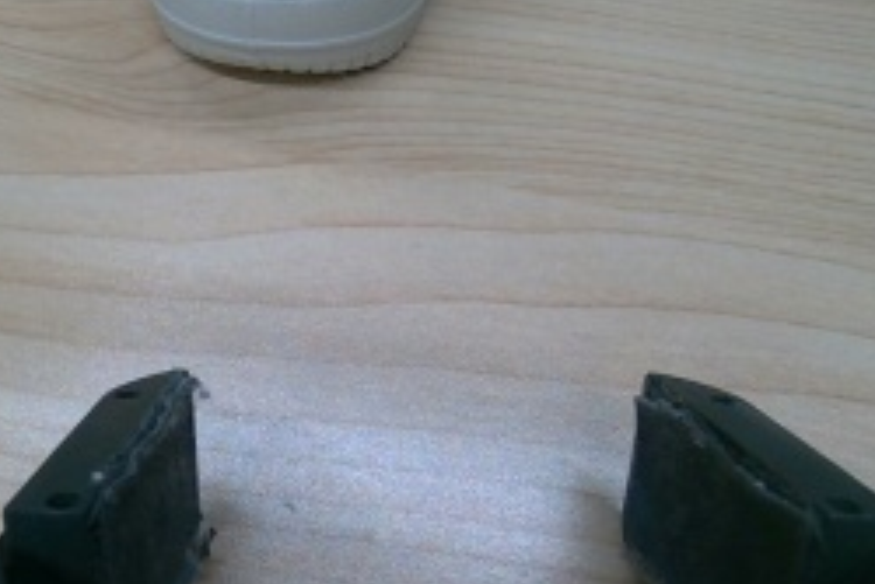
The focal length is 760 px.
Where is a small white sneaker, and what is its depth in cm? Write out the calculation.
Position in the image: (295, 26)
Opposite edges: (166, 27), (414, 27)
Size in pixels = 414 - 166 = 248 px
Physical size ≈ 4.9 cm
Distance from the camera = focal length · physical size / size in pixels = 760 · 4.9 / 248 = 15.0 cm
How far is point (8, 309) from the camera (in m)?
0.124
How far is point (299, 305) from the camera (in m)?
0.125
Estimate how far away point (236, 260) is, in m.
0.129
